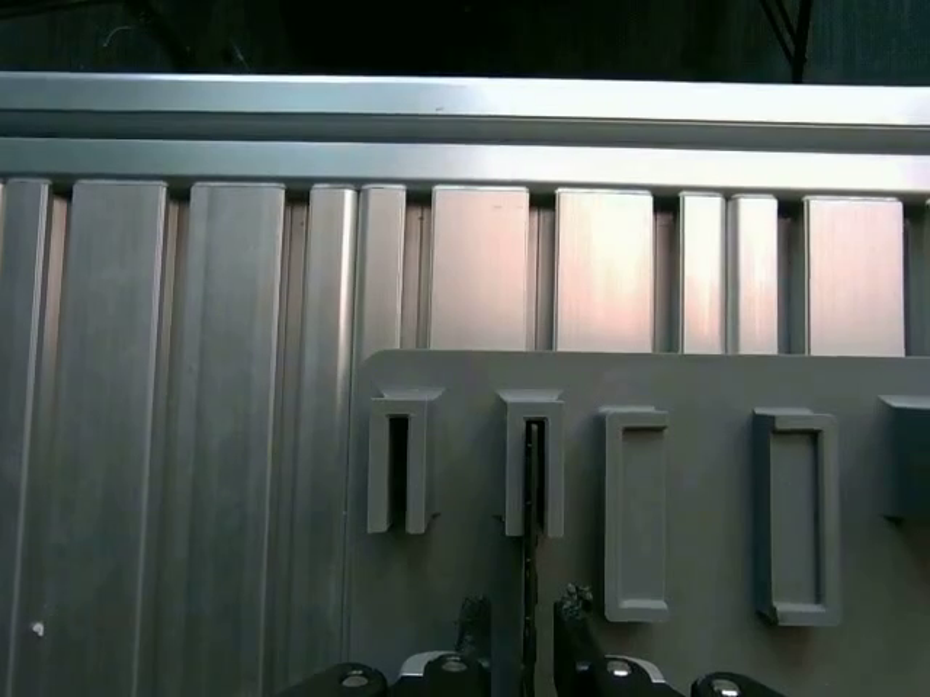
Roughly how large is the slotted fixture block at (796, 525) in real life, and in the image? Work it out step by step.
Physical size ~ 6.1 cm
Edges: (795, 409), (798, 624)
Size in the image = sqrt((798 - 795)**2 + (624 - 409)**2) = 215 px
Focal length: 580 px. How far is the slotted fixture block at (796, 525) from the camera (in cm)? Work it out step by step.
Depth = focal length * physical size / size in the image = 580 * 6.1 / 215 = 16.5 cm
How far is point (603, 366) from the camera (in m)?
0.175
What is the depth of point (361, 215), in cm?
18.4
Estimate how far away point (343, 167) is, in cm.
18.4
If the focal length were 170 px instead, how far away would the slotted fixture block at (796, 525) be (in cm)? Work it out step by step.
Depth = focal length * physical size / size in the image = 170 * 6.1 / 215 = 4.8 cm
